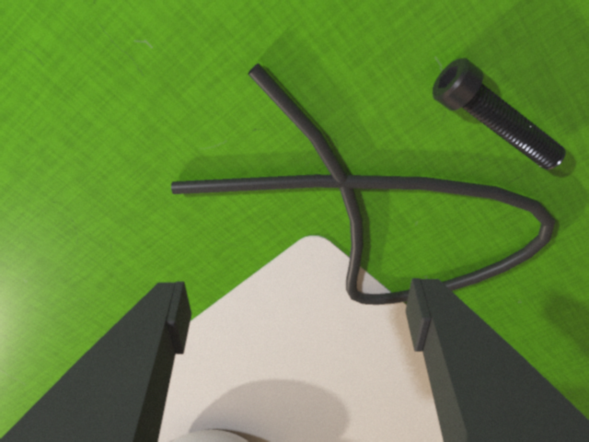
How far sideways must you move the gripper to be aligned with the bolt?
Answer:
7.7 centimeters right
How far is the spot at <51, 382> from the end effector fingertips?
Answer:
approx. 26.9 centimeters
After a 4 centimeters push forward along its pointing axis, is the end effector still shy of the spot at <222, 206>?
Answer:
yes
